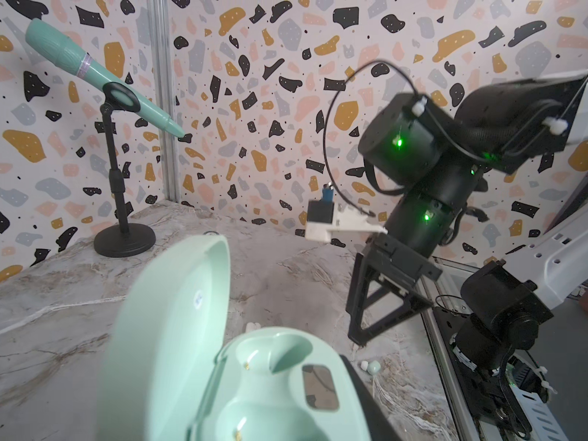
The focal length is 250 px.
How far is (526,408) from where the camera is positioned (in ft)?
1.162

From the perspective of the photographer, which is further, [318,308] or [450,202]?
[318,308]

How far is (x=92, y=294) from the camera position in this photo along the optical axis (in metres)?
0.385

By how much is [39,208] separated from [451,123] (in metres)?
0.658

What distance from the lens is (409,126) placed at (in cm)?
23.4

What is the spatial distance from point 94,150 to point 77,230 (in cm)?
16.9

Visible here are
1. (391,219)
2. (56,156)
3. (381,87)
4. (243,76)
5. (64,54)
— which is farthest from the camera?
(243,76)

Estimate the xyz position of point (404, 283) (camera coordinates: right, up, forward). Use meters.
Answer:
(0.098, -0.053, 0.224)

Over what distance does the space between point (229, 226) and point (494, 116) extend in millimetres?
554

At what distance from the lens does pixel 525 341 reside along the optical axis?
0.339 metres

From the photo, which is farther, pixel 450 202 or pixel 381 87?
pixel 381 87

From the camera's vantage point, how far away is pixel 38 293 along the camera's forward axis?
0.366m

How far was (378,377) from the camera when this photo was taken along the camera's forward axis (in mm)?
357

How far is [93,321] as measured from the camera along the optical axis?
0.344 meters

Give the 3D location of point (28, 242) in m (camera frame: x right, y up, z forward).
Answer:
(-0.494, -0.037, 0.426)

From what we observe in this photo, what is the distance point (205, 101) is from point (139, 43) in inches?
7.04

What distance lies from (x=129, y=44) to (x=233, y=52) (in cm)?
23.2

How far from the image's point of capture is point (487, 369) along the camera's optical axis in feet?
1.242

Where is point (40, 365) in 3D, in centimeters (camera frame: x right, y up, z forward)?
(-31.5, -16.8, 27.9)

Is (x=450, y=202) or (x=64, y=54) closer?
(x=450, y=202)

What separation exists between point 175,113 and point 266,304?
584 mm

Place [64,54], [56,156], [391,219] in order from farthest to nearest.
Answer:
1. [56,156]
2. [64,54]
3. [391,219]

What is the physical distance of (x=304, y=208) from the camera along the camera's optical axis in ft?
2.398
